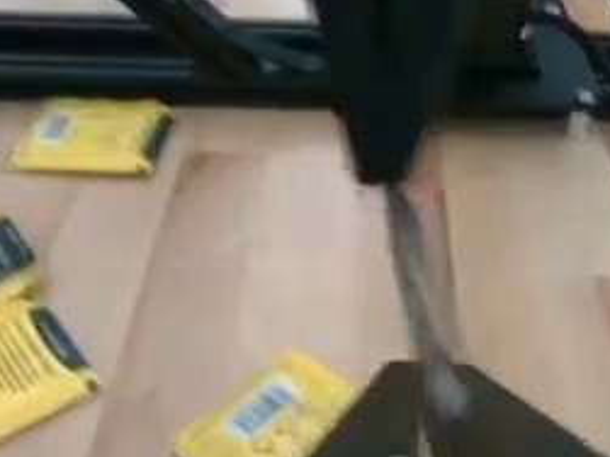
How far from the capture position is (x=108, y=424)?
0.297 metres

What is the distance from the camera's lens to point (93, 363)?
12.59 inches

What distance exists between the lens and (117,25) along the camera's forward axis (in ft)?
1.632

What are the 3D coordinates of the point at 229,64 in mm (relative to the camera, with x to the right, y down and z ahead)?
(-41, -90, 444)

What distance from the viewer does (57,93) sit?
1.529ft

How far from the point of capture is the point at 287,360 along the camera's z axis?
1.026ft

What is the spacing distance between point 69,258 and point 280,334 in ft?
0.355

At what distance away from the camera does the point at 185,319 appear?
1.103ft

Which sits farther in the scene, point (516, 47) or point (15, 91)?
point (15, 91)

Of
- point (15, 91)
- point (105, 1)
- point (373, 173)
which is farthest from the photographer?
point (105, 1)

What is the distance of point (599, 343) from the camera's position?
32.0cm

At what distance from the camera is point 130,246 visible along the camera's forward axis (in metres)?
0.372

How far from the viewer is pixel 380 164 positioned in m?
0.117

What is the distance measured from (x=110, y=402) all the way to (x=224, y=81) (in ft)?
0.689

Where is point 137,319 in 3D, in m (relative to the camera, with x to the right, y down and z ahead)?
(-0.070, 0.039, 0.337)

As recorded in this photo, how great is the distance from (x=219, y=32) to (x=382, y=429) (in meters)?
0.382

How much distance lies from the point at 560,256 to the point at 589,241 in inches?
0.76

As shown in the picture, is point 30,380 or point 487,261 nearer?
point 30,380

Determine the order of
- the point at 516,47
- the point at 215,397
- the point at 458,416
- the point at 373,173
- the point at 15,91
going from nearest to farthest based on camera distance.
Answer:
the point at 458,416 < the point at 373,173 < the point at 215,397 < the point at 516,47 < the point at 15,91

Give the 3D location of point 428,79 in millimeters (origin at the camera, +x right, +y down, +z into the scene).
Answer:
(18, -21, 113)

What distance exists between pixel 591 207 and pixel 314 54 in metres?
0.181

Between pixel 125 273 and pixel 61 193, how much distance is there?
0.232ft
